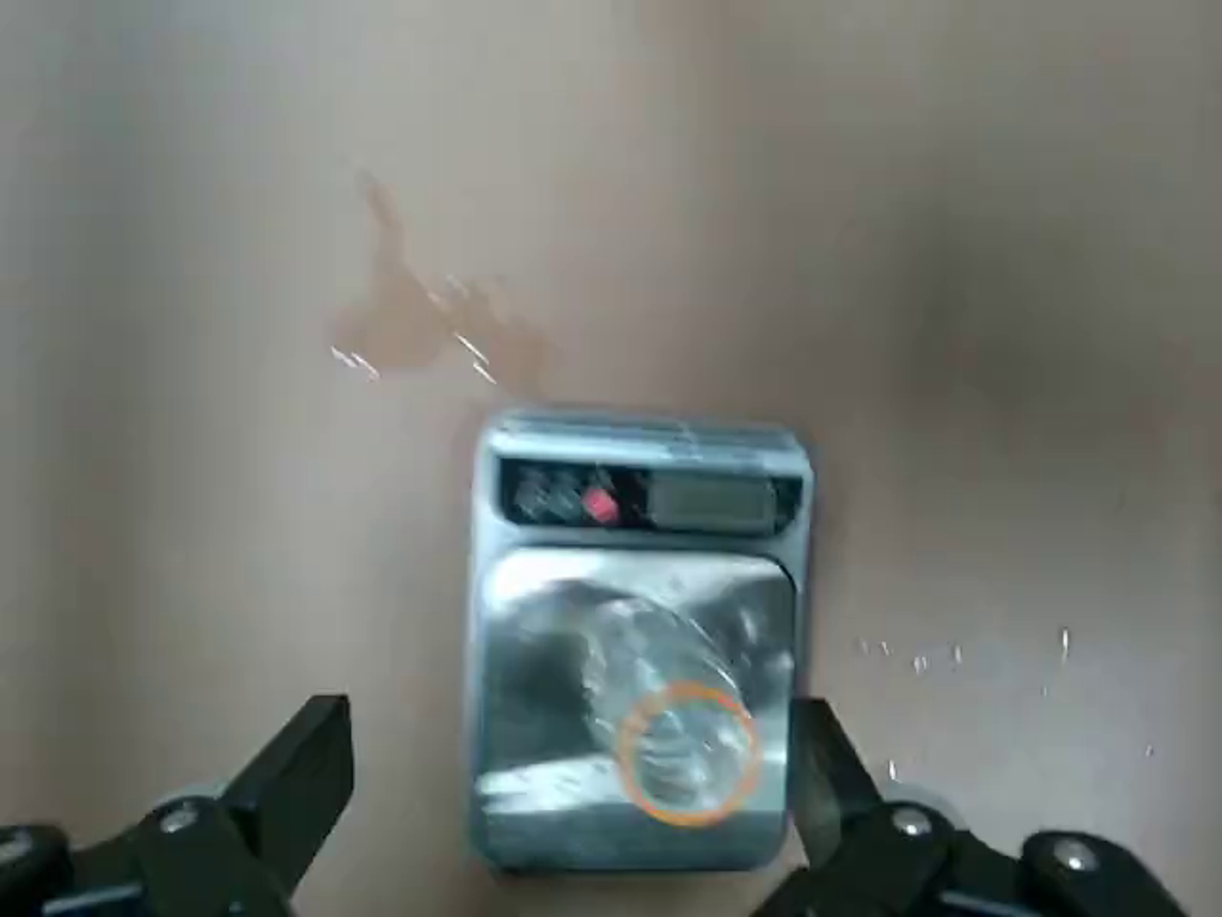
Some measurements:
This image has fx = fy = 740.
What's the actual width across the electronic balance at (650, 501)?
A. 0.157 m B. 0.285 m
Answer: A
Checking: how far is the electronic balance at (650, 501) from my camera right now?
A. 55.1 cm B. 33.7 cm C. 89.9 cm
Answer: B
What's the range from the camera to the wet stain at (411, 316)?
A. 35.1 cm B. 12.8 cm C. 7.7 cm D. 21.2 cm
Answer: A
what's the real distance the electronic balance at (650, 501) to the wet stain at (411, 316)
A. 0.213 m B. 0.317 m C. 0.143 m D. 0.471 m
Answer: C
